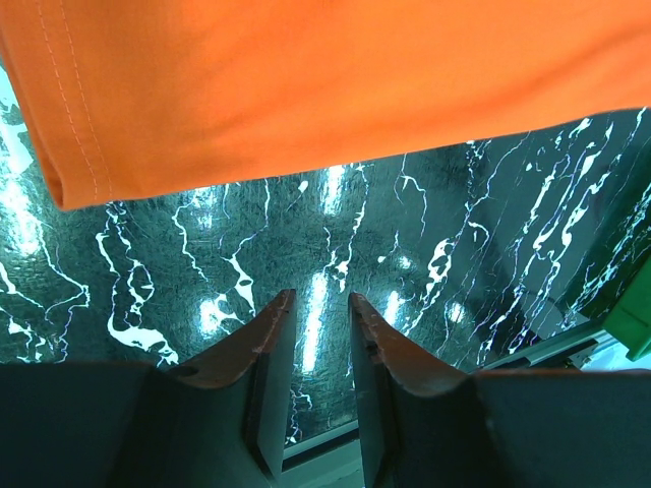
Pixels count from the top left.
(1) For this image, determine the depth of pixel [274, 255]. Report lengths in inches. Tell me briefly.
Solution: It's 9.0 inches away.
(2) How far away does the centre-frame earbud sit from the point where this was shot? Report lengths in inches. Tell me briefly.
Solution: I can't tell, because I don't see any centre-frame earbud.
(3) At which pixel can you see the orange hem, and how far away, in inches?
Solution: [336, 81], 7.1 inches
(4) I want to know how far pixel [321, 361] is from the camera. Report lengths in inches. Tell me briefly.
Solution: Close to 12.2 inches.
